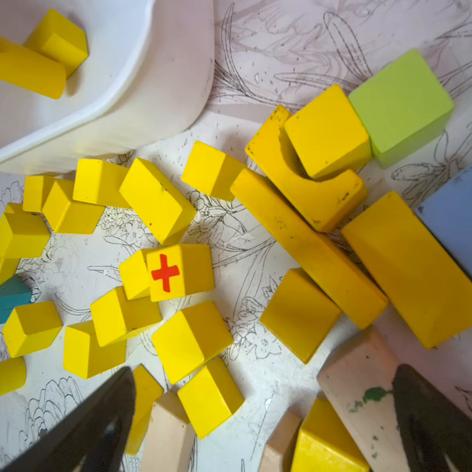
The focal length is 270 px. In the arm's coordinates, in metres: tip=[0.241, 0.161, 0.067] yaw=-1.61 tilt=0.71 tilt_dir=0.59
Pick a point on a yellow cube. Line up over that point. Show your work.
Yellow cube: at (211, 397)
Spot straight below the gripper: (294, 354)
Error right in the picture ≈ -0.058 m
Error up in the picture ≈ -0.036 m
Picture right, in the arm's axes = (cos(yaw), sin(yaw)) = (cos(-1.61), sin(-1.61)) = (-0.039, -0.999)
Picture up, in the arm's axes = (-sin(yaw), cos(yaw)) = (0.999, -0.039)
Move = error right · picture right + error up · picture up = -0.058 · (-0.039, -0.999) + (-0.036) · (0.999, -0.039) = (-0.034, 0.059) m
New position = tip + move = (0.241, 0.161) + (-0.034, 0.059) = (0.207, 0.220) m
Length of the move = √((-0.034)² + 0.059²) = 0.068 m
Lined up to begin with (within 0.02 m)? 0.068 ≥ 0.02, so no
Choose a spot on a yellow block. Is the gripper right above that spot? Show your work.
Yellow block: at (433, 294)
Spot straight below the gripper: (294, 354)
Error right in the picture ≈ 0.057 m
Error up in the picture ≈ 0.028 m
Picture right, in the arm's axes = (cos(yaw), sin(yaw)) = (cos(-1.61), sin(-1.61)) = (-0.039, -0.999)
Picture up, in the arm's axes = (-sin(yaw), cos(yaw)) = (0.999, -0.039)
Move = error right · picture right + error up · picture up = 0.057 · (-0.039, -0.999) + 0.028 · (0.999, -0.039) = (0.026, -0.058) m
New position = tip + move = (0.241, 0.161) + (0.026, -0.058) = (0.267, 0.103) m
Length of the move = √(0.026² + (-0.058)²) = 0.064 m
Lined up (within 0.02 m)? 0.064 ≥ 0.02, so no
